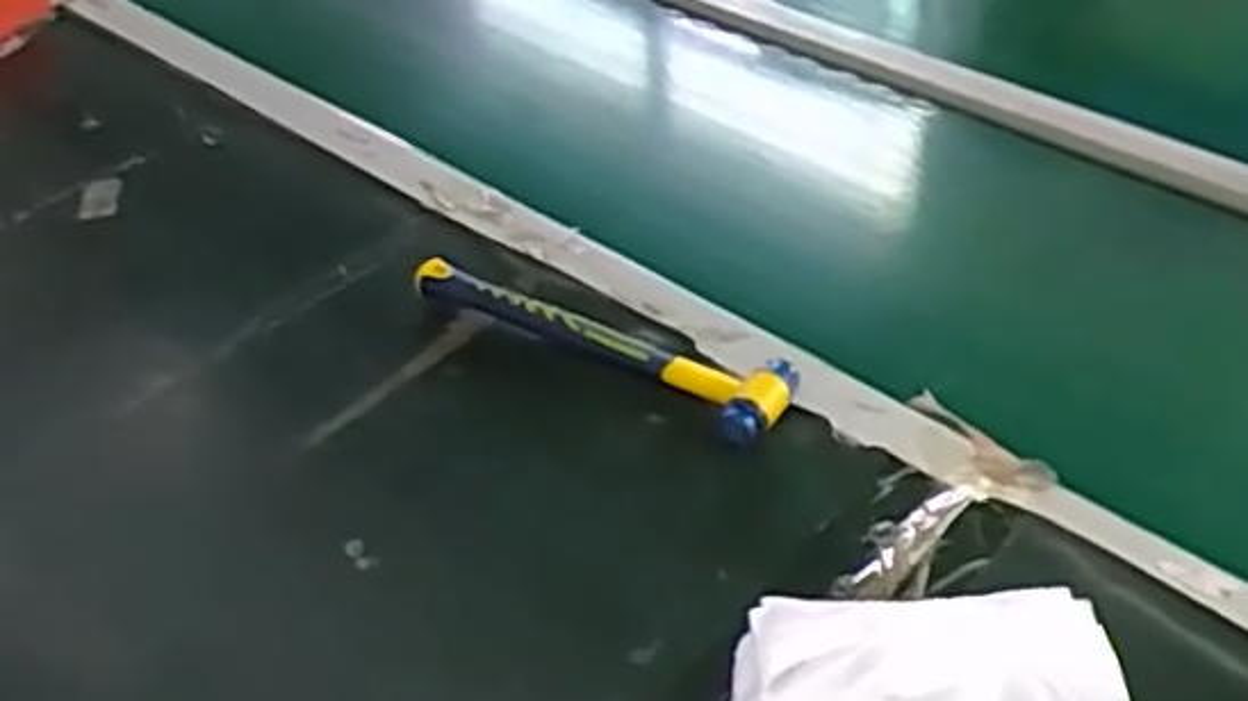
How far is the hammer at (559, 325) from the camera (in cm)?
72.9
